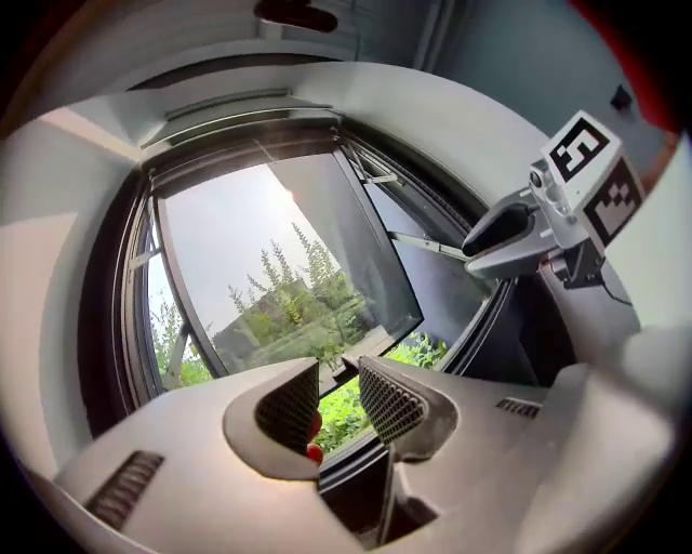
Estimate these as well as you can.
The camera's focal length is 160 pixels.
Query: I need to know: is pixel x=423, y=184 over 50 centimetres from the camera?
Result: no
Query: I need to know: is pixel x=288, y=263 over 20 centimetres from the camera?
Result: yes
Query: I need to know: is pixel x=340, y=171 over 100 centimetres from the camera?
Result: no
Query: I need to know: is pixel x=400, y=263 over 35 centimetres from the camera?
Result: yes
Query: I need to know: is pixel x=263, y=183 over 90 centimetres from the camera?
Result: no
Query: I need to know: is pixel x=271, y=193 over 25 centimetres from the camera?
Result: yes
